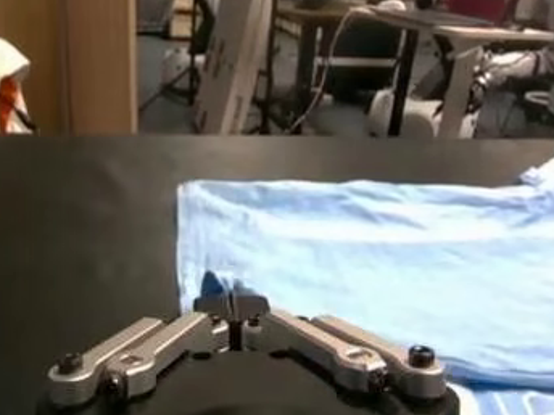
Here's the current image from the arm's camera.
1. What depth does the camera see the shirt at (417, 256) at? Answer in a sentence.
Seen from the camera, the shirt at (417, 256) lies at a depth of 36.4 cm.
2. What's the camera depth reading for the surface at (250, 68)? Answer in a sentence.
In camera coordinates, the surface at (250, 68) has a depth of 239.5 cm.
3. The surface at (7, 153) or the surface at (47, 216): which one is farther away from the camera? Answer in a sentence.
Measured from the camera, the farther of the surface at (7, 153) and the surface at (47, 216) is the surface at (7, 153).
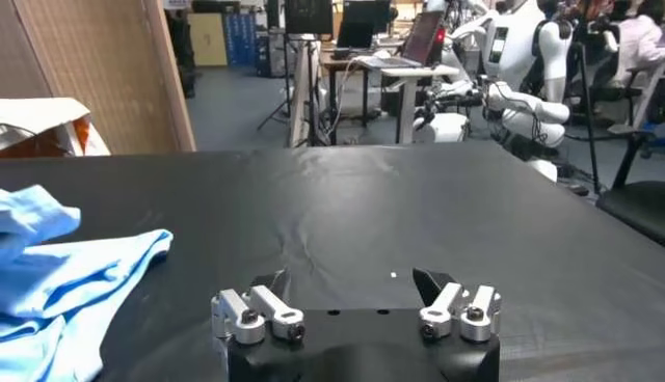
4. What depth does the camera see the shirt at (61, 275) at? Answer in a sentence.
Seen from the camera, the shirt at (61, 275) lies at a depth of 32.4 cm.
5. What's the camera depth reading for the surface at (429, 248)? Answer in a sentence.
In camera coordinates, the surface at (429, 248) has a depth of 39.5 cm.
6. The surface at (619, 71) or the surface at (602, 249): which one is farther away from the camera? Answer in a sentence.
Measured from the camera, the farther of the surface at (619, 71) and the surface at (602, 249) is the surface at (619, 71).
